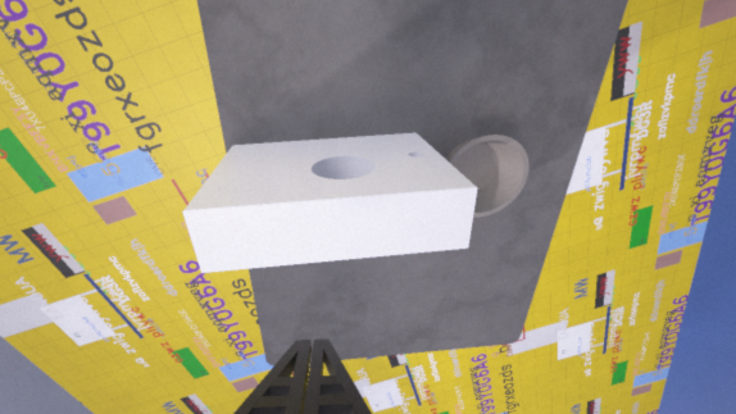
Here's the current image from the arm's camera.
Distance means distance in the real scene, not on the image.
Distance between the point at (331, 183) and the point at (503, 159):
17.3 centimeters
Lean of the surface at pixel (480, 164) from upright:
90 deg
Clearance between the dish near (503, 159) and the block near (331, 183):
1.4 centimeters
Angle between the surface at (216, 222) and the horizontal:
0 deg
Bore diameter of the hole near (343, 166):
4.2 centimeters
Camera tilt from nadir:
29 deg
